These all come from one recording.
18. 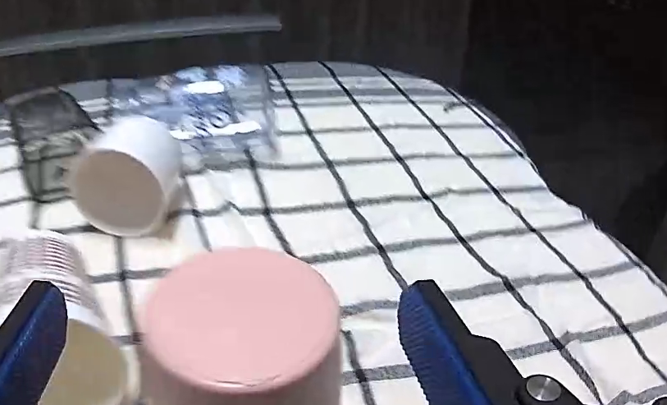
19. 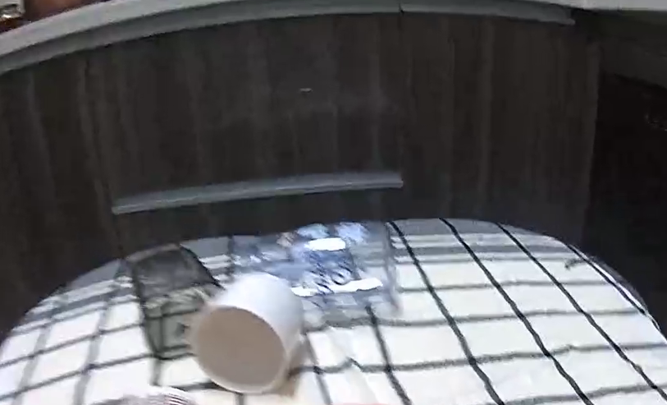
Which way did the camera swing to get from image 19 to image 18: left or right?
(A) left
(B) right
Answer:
B
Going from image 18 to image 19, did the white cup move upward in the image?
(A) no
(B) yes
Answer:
A
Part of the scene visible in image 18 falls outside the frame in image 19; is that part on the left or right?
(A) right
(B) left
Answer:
A
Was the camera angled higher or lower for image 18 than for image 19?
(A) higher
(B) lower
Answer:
B
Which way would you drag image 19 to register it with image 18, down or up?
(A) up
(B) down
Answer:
A
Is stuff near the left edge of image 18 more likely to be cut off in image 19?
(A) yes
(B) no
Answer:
B
